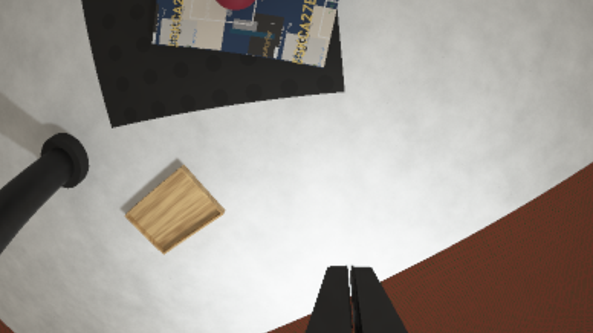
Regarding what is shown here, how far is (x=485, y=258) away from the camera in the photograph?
1.701 metres

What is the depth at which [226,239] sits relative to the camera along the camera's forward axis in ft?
1.794

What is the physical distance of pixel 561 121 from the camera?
17.08 inches

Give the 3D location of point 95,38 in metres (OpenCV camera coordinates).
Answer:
(-0.277, -0.183, 0.417)

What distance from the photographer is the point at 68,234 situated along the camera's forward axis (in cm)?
56.2

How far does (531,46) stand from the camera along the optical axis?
0.395 m

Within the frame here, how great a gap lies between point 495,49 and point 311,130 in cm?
27.5

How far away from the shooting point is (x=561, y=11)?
0.367m

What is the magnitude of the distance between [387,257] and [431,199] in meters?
0.124

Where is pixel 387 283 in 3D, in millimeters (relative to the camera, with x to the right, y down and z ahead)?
(491, 626, 1789)

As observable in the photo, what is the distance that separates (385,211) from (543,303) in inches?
86.55

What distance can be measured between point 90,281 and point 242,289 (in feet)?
1.070

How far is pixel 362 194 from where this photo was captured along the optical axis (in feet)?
1.652

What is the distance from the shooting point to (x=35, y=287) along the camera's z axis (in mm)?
637
